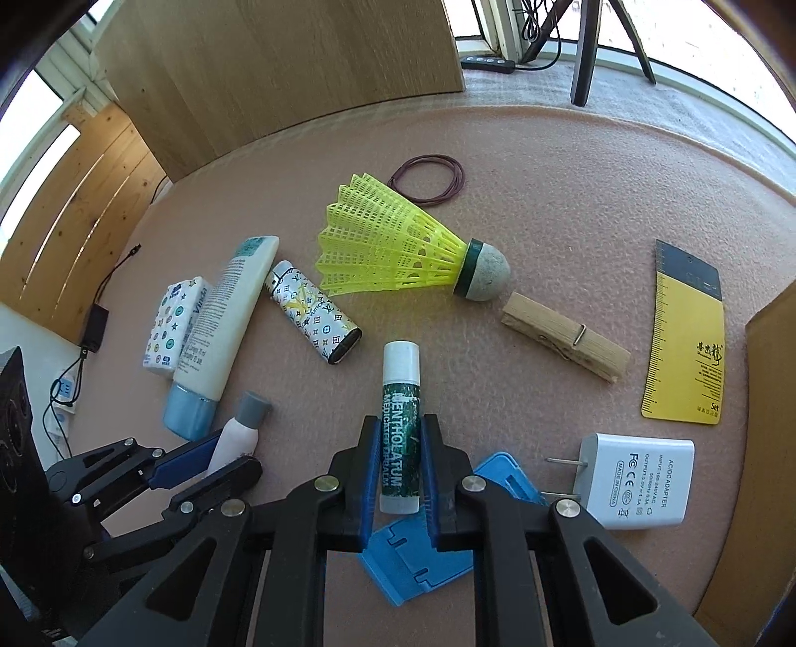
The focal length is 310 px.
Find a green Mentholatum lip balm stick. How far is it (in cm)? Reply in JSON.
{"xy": [401, 423], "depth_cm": 11.7}
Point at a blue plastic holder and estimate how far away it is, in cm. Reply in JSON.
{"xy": [423, 563], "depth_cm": 10.4}
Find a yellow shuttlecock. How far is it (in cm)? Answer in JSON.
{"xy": [398, 249], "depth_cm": 12.2}
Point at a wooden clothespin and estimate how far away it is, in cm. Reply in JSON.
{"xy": [565, 336], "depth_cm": 11.2}
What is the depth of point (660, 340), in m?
0.10
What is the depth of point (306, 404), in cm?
15.2
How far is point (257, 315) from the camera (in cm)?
18.7
